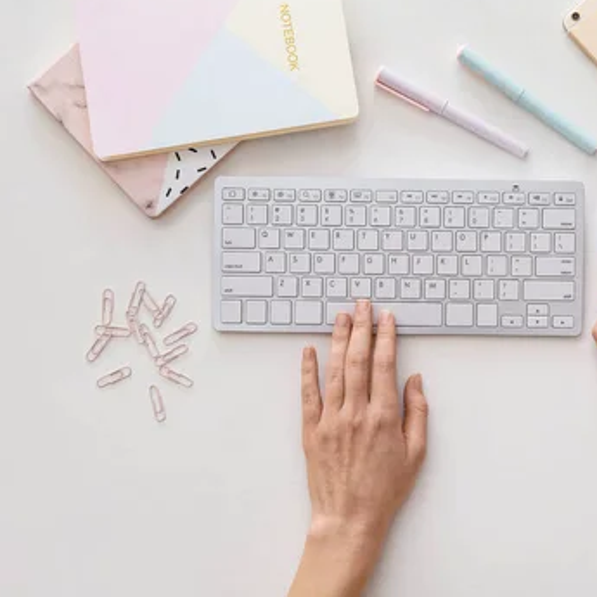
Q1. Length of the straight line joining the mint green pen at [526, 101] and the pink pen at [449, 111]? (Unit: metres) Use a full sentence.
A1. The mint green pen at [526, 101] and the pink pen at [449, 111] are 0.061 metres apart.

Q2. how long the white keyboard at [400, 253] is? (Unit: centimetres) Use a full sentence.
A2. The physical length of the white keyboard at [400, 253] comes to roughly 28.6 centimetres.

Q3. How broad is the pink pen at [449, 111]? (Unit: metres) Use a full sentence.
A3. The width across the pink pen at [449, 111] works out to 0.012 metres.

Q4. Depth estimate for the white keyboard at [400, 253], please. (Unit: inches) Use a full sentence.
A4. The estimated depth of the white keyboard at [400, 253] from the camera is 41.2 inches.

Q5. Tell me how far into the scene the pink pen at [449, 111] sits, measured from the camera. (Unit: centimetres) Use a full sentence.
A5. From the lens, the pink pen at [449, 111] is about 104.3 centimetres away.

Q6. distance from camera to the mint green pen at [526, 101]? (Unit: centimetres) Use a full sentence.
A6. The distance from the camera to the mint green pen at [526, 101] is 104.1 centimetres.

